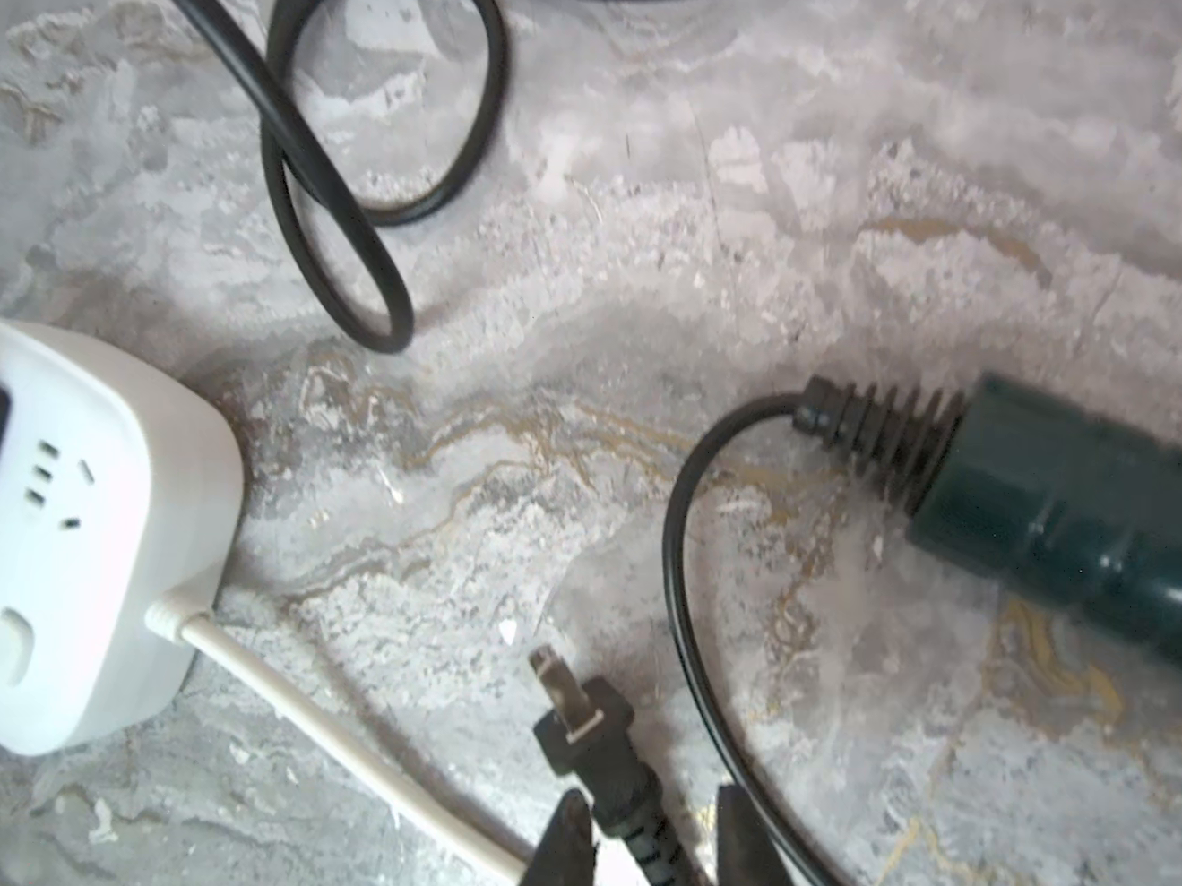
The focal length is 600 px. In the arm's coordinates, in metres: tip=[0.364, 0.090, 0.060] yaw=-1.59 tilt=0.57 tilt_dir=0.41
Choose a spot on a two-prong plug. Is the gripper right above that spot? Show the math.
Two-prong plug: pixel (600, 766)
Spot straight below the gripper: (713, 727)
Error right in the image ≈ -0.023 m
Error up in the image ≈ -0.005 m
Image right, in the arm's axes = (cos(yaw), sin(yaw)) = (cos(-1.59), sin(-1.59)) = (-0.019, -1.000)
Image up, in the arm's axes = (-sin(yaw), cos(yaw)) = (1.000, -0.019)
Move = error right · image right + error up · image up = -0.023 · (-0.019, -1.000) + (-0.005) · (1.000, -0.019) = (-0.005, 0.023) m
Target = tip + move = (0.364, 0.090) + (-0.005, 0.023) = (0.359, 0.113) m
Distance to move = √((-0.005)² + 0.023²) = 0.024 m
Lined up (within 0.02 m)? 0.024 ≥ 0.02, so no
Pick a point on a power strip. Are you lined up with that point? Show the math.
Power strip: pixel (15, 580)
Spot straight below the gripper: (713, 727)
Error right in the image ≈ -0.185 m
Error up in the image ≈ 0.028 m
Image right, in the arm's axes = (cos(yaw), sin(yaw)) = (cos(-1.59), sin(-1.59)) = (-0.019, -1.000)
Image up, in the arm's axes = (-sin(yaw), cos(yaw)) = (1.000, -0.019)
Move = error right · image right + error up · image up = -0.185 · (-0.019, -1.000) + 0.028 · (1.000, -0.019) = (0.032, 0.184) m
Target = tip + move = (0.364, 0.090) + (0.032, 0.184) = (0.396, 0.274) m
Distance to move = √(0.032² + 0.184²) = 0.187 m
Lined up (within 0.02 m)? 0.187 ≥ 0.02, so no
